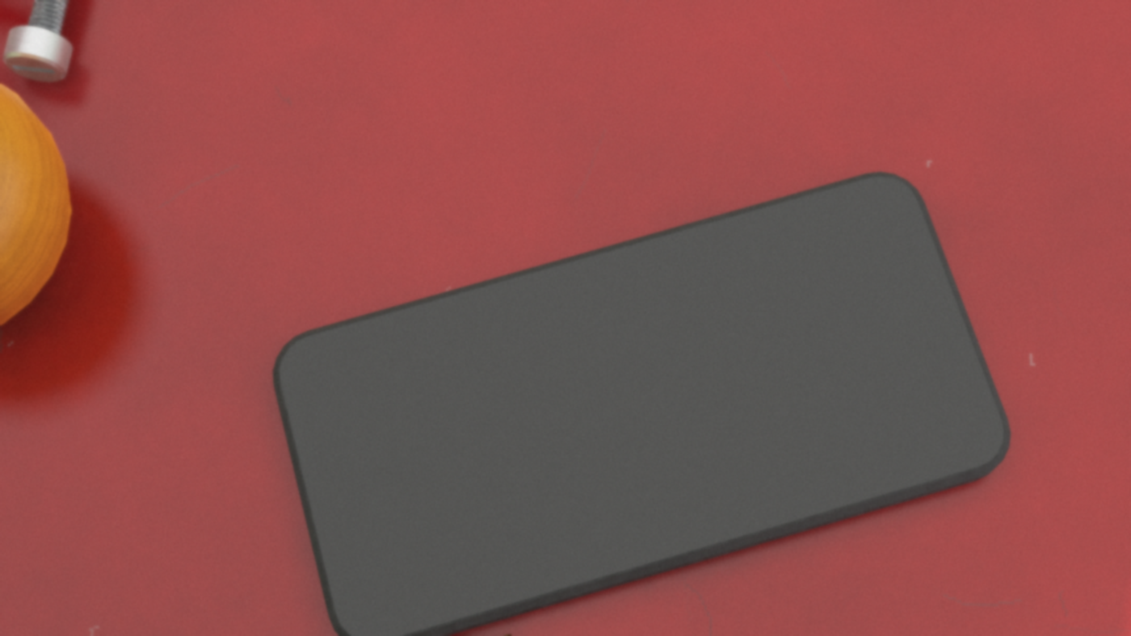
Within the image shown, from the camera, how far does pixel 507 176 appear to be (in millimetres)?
385

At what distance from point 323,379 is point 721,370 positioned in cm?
9.1

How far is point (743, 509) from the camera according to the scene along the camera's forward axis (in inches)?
13.78

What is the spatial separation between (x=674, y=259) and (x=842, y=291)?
39 mm

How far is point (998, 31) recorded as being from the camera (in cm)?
39.2

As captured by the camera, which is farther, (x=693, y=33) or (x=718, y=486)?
(x=693, y=33)

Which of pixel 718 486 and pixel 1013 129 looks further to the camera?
pixel 1013 129

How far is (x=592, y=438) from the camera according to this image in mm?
356

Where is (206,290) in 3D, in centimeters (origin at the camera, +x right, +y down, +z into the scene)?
(-8.6, -0.7, 37.9)

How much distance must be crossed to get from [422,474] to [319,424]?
0.087 ft

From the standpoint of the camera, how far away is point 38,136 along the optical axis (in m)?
0.350

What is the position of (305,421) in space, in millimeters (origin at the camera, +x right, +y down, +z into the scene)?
(-59, 24, 360)

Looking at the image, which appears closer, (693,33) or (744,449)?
(744,449)

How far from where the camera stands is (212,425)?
0.369m

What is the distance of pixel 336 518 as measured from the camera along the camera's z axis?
0.353 m

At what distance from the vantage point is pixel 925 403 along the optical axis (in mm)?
356

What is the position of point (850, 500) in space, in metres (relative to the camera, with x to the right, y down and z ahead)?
(0.063, 0.040, 0.350)

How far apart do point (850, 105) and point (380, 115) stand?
11.6 centimetres

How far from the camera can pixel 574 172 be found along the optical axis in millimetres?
384

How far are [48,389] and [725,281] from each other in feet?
0.529
